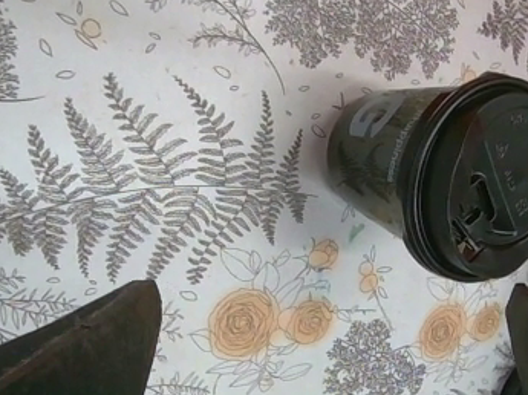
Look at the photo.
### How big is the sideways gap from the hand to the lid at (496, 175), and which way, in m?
Should be 0.065 m to the right.

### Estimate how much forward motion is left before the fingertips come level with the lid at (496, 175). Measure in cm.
About 9.3 cm, forward only.

